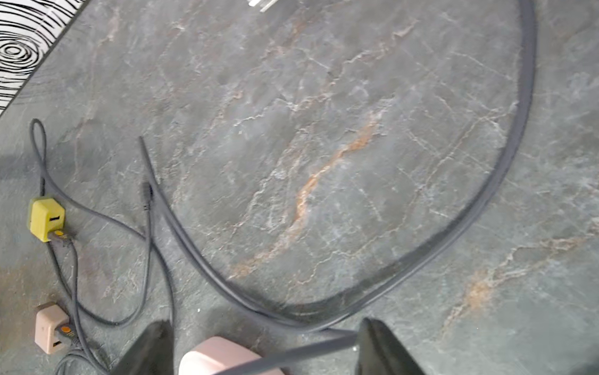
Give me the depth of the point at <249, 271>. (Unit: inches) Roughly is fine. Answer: 11 in.
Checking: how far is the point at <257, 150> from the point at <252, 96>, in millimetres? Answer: 40 mm.
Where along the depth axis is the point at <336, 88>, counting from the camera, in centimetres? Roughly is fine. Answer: 24 cm.
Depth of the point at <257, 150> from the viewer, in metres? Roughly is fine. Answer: 0.28 m.
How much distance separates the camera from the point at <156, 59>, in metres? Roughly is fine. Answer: 0.33 m.
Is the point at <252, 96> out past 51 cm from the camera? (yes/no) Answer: No.
